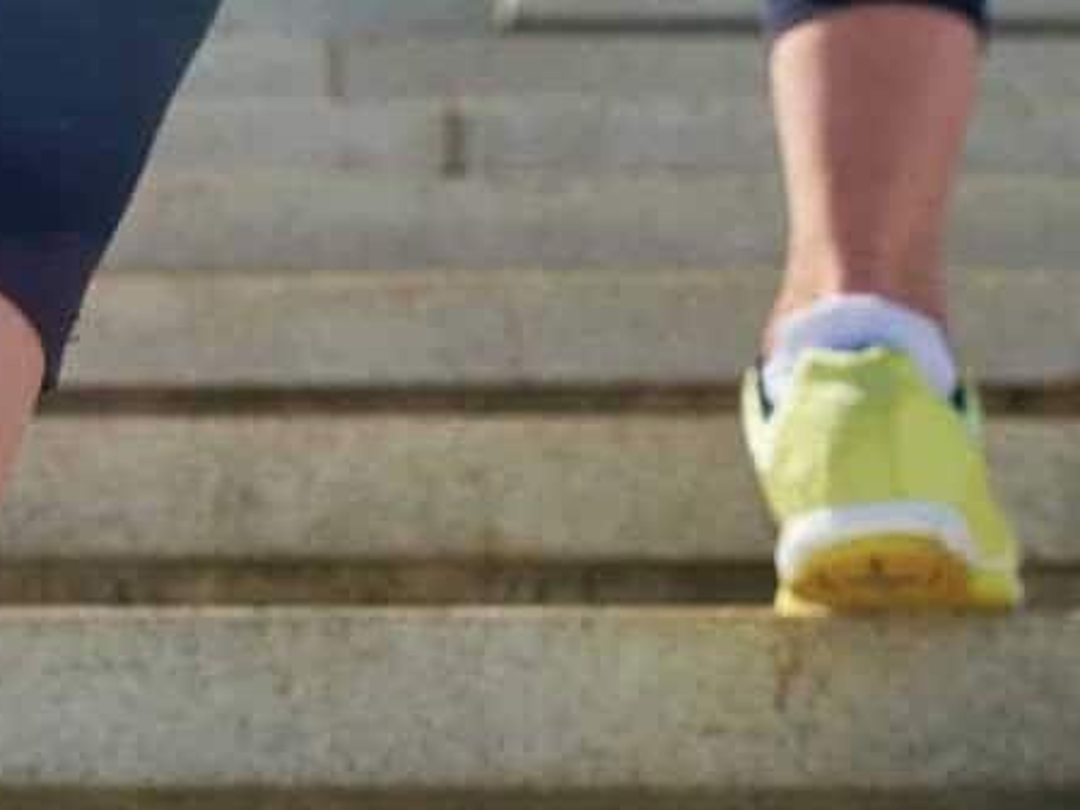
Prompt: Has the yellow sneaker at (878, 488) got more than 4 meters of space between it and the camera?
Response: no

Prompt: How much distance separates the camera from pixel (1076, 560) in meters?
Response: Pixel (1076, 560) sits about 1.88 meters away.

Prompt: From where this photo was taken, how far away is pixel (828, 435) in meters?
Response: I'd say 1.52 meters.

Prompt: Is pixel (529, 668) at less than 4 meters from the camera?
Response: yes

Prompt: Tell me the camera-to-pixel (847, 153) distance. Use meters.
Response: Approximately 1.57 meters.

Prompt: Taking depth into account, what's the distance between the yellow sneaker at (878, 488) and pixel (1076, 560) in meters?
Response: Around 0.38 meters, point to point.

